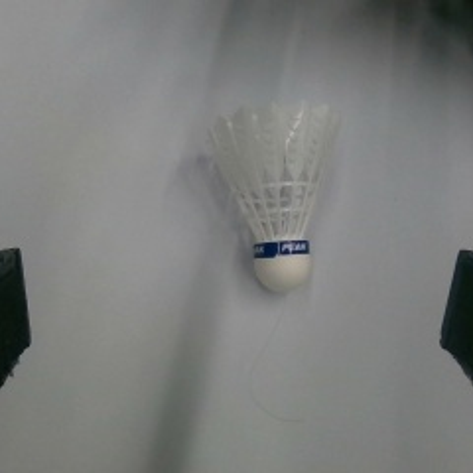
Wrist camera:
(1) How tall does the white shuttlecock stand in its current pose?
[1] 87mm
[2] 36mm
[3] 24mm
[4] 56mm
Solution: [4] 56mm
